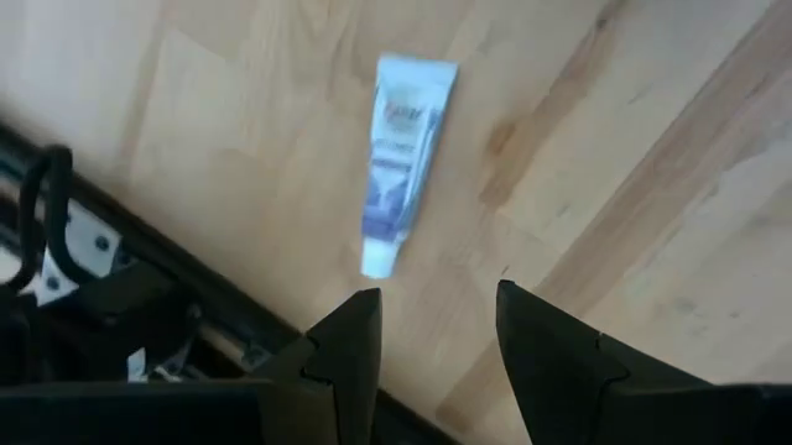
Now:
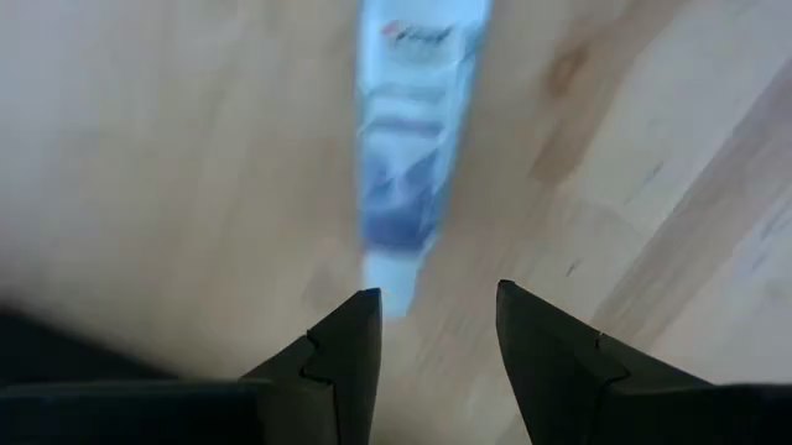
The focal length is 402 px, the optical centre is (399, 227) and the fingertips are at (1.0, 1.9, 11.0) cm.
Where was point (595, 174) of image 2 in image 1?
[522, 207]
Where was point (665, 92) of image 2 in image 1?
[570, 156]
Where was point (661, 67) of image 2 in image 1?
[566, 140]
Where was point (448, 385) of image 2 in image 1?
[420, 341]
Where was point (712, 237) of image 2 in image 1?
[607, 262]
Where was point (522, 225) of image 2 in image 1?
[472, 235]
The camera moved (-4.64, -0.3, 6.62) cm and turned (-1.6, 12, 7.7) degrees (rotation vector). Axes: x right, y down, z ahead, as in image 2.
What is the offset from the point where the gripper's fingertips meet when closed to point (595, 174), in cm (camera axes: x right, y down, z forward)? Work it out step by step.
Match in image 1: (522, 207)
Lens distortion: small
Corrected for the turn = (522, 207) rotated by (1.6, -12, -7.7) degrees = (430, 187)
Disparity in x = 430 - 595 = -165 px
Pixels from centre = 430 - 399 = 31 px
Depth = (focal length * move right - pixels from centre * move ahead) / disparity = (402 * (-4.64) - 31 * 6.62) / (-165) = (-1865.28 - 205.22) / (-165) = -2070.5 / (-165) = 12.5 cm
Right of the camera = (x - centre x) * depth / focal length = (595 - 399) * 12.5 / 402 = 6.1 cm
Down from the camera = (y - centre y) * depth / focal length = (174 - 227) * 12.5 / 402 = -1.6 cm
Offset = (right, down, depth) - fingertips = (6.1, -1.6, 12.5) - (1.0, 1.9, 11.0) = (5.1, -3.5, 1.5) cm
Would closing now pinch that exact spot? no
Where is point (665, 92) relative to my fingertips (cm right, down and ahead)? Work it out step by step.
Match in image 1: (570, 156)
Lens distortion: small
Corrected for the turn = (570, 156) rotated by (1.6, -12, -7.7) degrees = (467, 133)
Disparity in x = 467 - 665 = -198 px
Pixels from centre = 467 - 399 = 68 px
Depth = (focal length * move right - pixels from centre * move ahead) / disparity = (402 * (-4.64) - 68 * 6.62) / (-198) = (-1865.28 - 450.16) / (-198) = -2315.44 / (-198) = 11.7 cm
Right of the camera = (x - centre x) * depth / focal length = (665 - 399) * 11.7 / 402 = 7.7 cm
Down from the camera = (y - centre y) * depth / focal length = (92 - 227) * 11.7 / 402 = -3.9 cm
Offset = (right, down, depth) - fingertips = (7.7, -3.9, 11.7) - (1.0, 1.9, 11.0) = (6.7, -5.8, 0.7) cm
Would closing now pinch that exact spot? no
